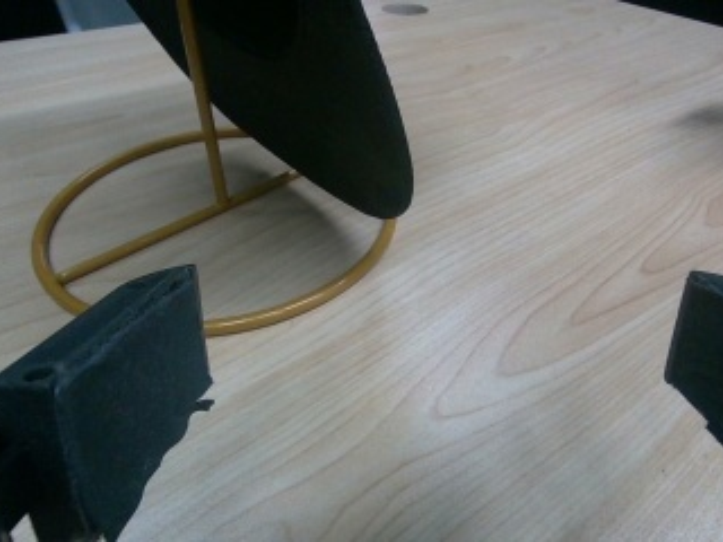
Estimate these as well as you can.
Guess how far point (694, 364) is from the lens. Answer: Approx. 77 millimeters
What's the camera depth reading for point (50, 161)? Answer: Approx. 275 millimeters
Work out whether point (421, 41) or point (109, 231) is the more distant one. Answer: Point (421, 41)
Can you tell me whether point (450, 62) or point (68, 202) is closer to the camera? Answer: Point (68, 202)
